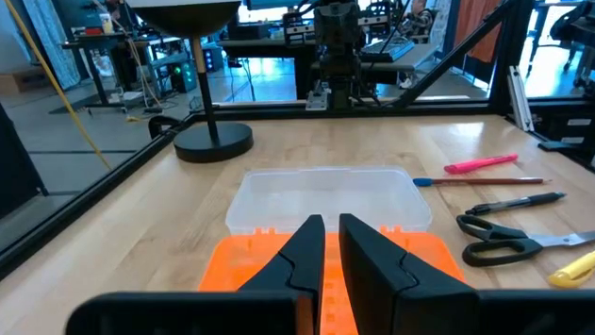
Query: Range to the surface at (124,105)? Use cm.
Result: Around 401.3 cm.
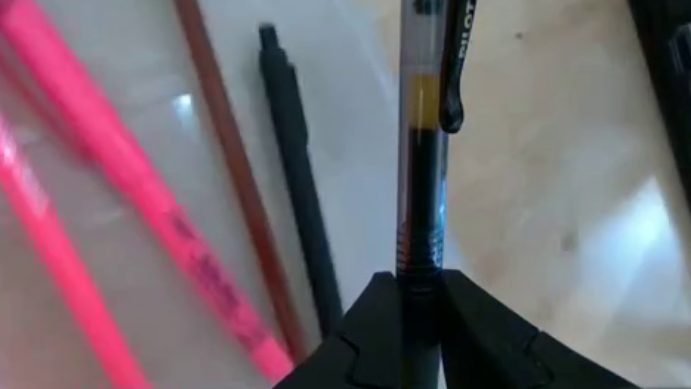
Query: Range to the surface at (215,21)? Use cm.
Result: Around 16.7 cm.
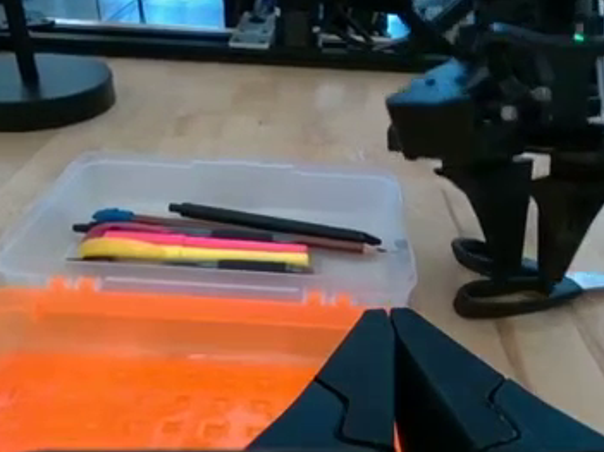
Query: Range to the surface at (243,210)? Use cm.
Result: Around 41.1 cm.
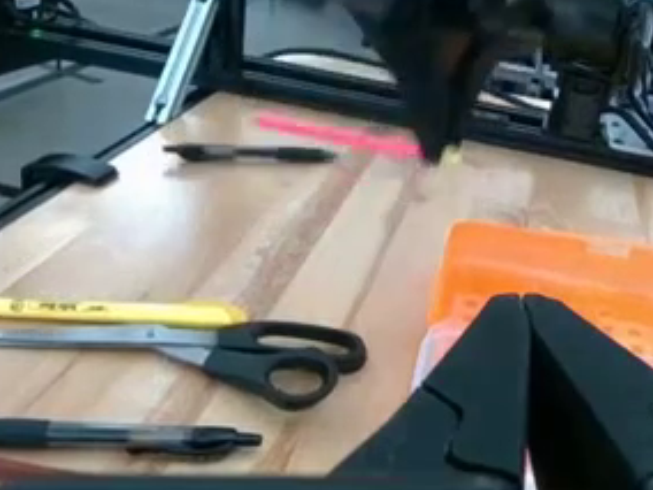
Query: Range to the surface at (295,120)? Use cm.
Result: Around 70.0 cm.
